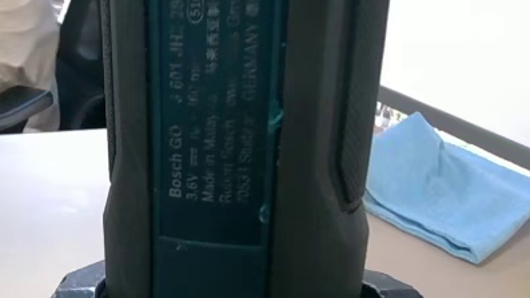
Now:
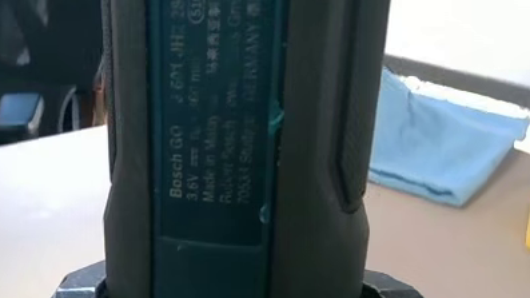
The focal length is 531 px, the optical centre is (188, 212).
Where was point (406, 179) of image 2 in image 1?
[427, 228]
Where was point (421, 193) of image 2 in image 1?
[440, 244]
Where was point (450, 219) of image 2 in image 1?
[465, 276]
